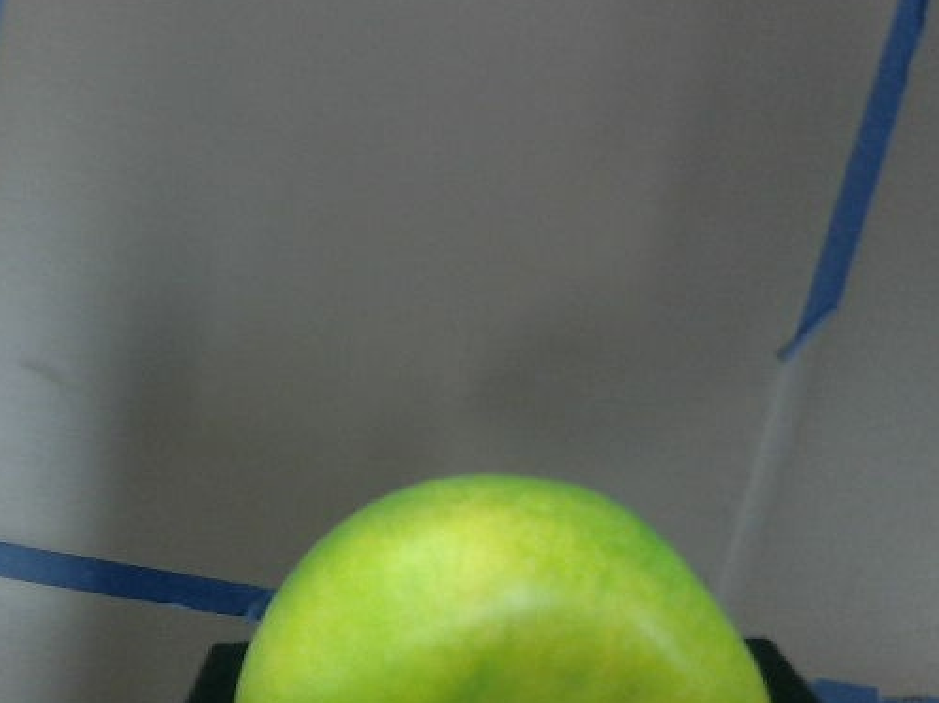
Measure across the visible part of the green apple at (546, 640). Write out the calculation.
Real span ≈ 7.5 cm
Opposite edges: (254, 640), (741, 640)
Span in pixels = 741 − 254 = 487 px
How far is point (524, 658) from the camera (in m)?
0.12
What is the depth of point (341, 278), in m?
0.24
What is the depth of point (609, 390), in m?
0.25
